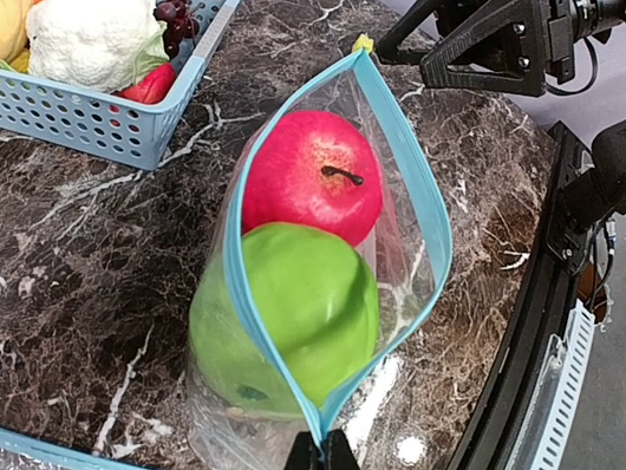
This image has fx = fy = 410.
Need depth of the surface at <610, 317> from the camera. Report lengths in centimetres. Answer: 41.3 cm
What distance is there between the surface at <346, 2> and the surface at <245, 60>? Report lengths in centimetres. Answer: 23.4 cm
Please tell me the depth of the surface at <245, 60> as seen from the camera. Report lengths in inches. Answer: 15.7 in
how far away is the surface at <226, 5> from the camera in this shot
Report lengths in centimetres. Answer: 30.4 cm
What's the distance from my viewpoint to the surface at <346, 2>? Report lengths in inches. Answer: 20.7 in
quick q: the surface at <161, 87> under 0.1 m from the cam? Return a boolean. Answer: false
